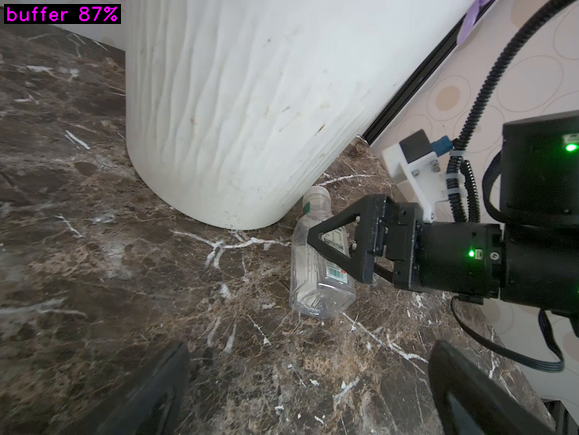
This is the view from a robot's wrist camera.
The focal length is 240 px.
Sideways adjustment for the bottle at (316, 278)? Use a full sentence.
Measured left/right from the fingertips, the bottle at (316, 278) sits 11mm to the right.

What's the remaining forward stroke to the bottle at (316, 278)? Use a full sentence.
Along the tool axis, the bottle at (316, 278) sits beyond the tool tip by 126mm.

